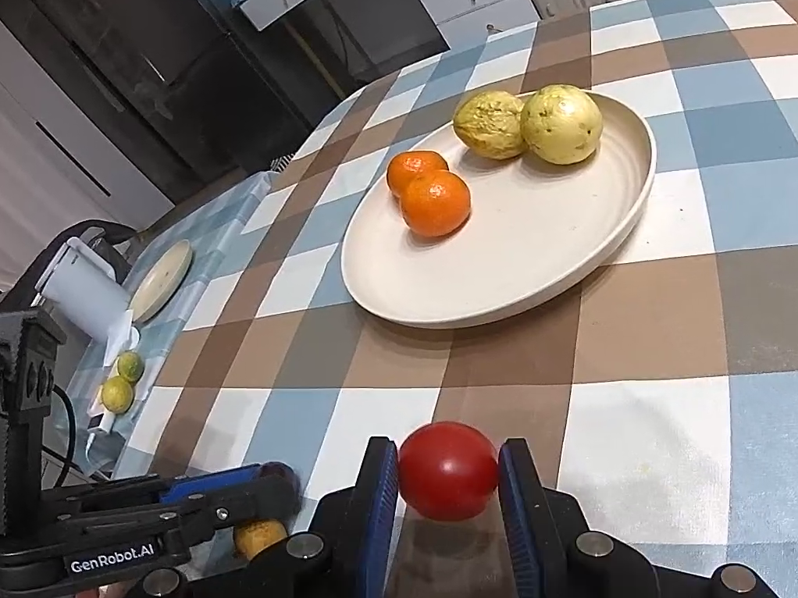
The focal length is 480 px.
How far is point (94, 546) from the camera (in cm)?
12.3
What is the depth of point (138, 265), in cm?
111.6
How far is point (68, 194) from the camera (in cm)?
242.9
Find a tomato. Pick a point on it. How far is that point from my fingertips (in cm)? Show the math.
Where the fingertips would meet: pixel (448, 471), depth ~ 12.9 cm
Tomato: pixel (449, 471), depth ~ 12.1 cm
Ahead = object depth - fingertip depth = 12.1 - 12.9 = -0.8 cm
Right of the fingertips ~ 0.0 cm
Down from the fingertips ~ -0.2 cm
Straight-line distance = sqrt(ahead**2 + right**2 + down**2) = sqrt((-0.8)**2 + 0.0**2 + (-0.2)**2) = 0.8 cm
